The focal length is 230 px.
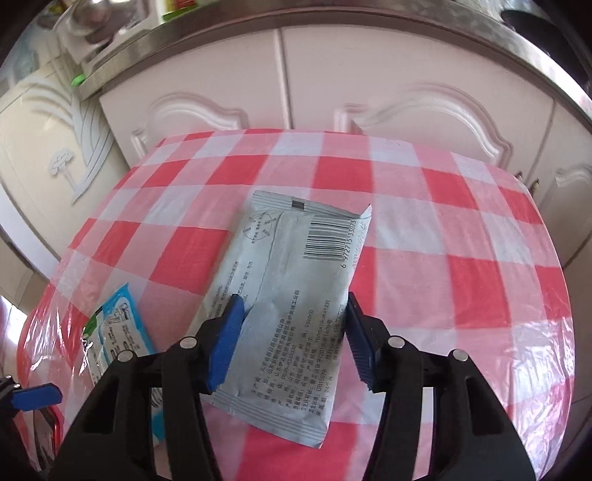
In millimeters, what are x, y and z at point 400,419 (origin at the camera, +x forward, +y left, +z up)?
(42, -29, -48)

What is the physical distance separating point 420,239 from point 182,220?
201 mm

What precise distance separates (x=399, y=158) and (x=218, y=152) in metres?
0.216

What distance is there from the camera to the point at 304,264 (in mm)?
128

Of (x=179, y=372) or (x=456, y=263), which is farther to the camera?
(x=456, y=263)

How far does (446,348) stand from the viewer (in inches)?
3.93

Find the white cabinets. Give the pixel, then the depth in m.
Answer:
(296, 85), 0.240 m

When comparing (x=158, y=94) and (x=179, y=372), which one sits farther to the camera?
(x=158, y=94)

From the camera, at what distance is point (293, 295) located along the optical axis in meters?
0.121

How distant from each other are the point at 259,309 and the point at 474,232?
0.180 meters

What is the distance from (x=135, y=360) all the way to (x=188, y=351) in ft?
0.073

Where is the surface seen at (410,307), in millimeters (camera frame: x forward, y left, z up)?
(120, -72, -40)

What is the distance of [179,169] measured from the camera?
0.831ft

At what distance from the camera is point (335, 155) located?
0.745 ft

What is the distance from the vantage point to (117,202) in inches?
9.19

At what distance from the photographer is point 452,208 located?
0.544ft

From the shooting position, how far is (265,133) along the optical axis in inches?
11.05

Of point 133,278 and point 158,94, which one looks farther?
point 158,94

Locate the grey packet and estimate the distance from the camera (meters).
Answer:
[285, 307], 0.118 meters
